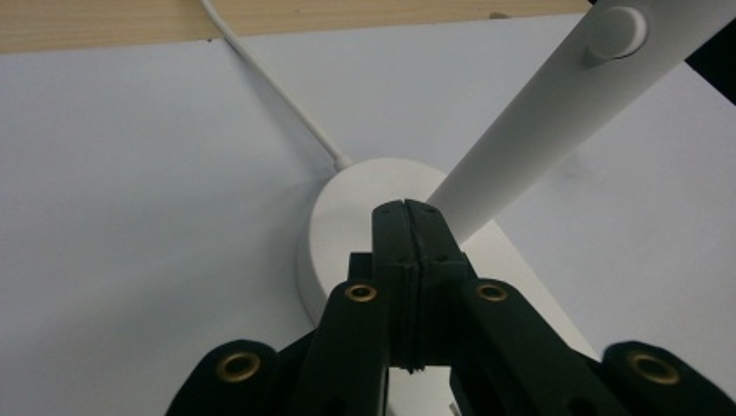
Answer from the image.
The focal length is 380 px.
Of the spot at 651,130 and the spot at 56,338, the camera is farther from the spot at 651,130.
Looking through the camera, the spot at 203,174 is about 18.4 centimeters away.
In this image, the spot at 733,234 is behind the spot at 223,18 by roughly 6.2 centimeters.
Looking at the spot at 525,96 and the spot at 309,96, the camera sits closer to the spot at 525,96.
